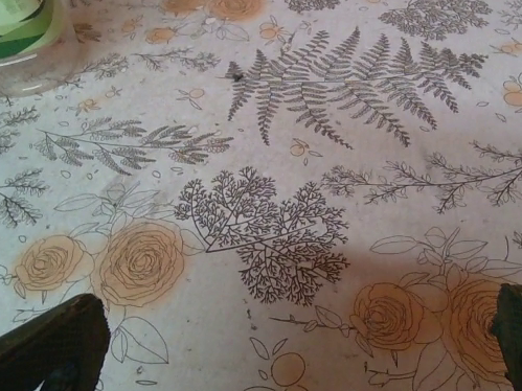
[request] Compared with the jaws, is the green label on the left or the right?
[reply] Left.
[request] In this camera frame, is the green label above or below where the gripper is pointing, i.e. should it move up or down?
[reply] Up.
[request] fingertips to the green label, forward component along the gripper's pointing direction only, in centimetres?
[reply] 14.4 cm.
